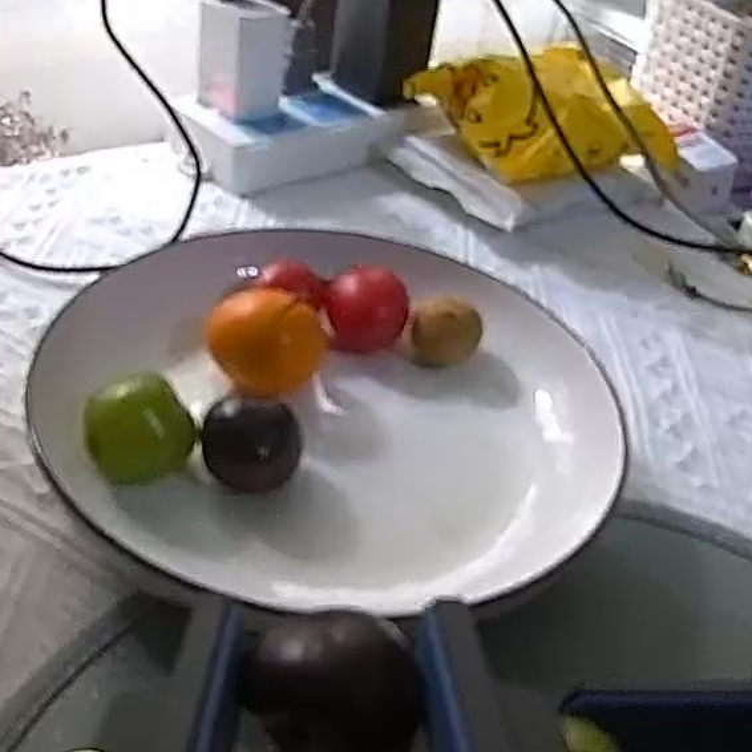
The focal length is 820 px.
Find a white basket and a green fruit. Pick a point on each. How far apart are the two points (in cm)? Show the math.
White basket: at (728, 65), depth ≈ 40.4 cm
Green fruit: at (138, 428), depth ≈ 21.3 cm
Difference in the image plane ≈ 35.6 cm
Depth difference = 40.4 - 21.3 = 19.1 cm
Distance = √(difference in the image plane² + depth difference²) = √(35.6² + 19.1²) = 40.4 cm
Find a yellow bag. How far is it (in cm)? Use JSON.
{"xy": [526, 106], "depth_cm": 36.2}
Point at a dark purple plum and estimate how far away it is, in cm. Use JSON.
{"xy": [335, 696], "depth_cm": 11.0}
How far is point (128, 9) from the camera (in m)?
1.642
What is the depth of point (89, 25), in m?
1.579
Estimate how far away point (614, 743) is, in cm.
16.1
